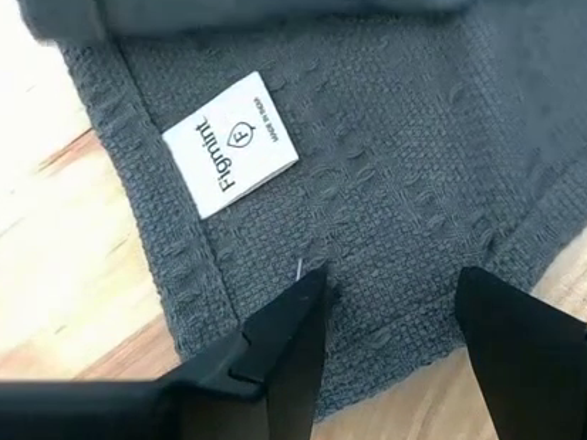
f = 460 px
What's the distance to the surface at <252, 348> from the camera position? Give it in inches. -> About 2.7 in from the camera.
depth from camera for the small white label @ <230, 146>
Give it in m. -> The camera is 0.116 m from the small white label @ <230, 146>.
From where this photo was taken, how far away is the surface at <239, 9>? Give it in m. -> Maybe 0.111 m.
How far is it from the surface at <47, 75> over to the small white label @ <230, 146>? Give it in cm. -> They're about 5.8 cm apart.
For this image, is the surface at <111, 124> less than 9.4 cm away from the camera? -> no
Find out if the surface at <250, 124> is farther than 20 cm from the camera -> no
